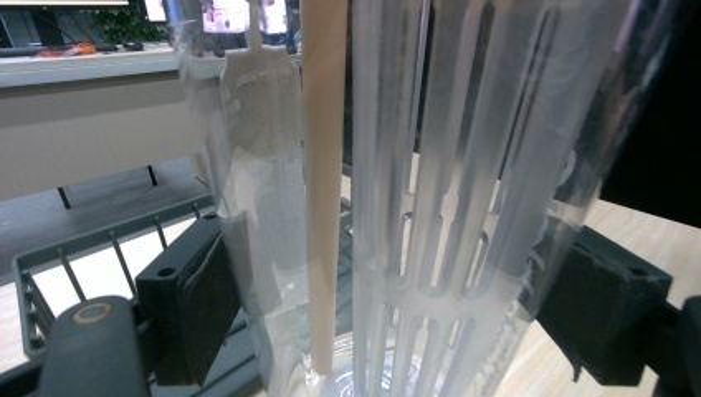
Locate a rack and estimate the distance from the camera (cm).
x=70, y=277, 22 centimetres
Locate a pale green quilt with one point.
Can't see any pale green quilt
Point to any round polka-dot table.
Not in view
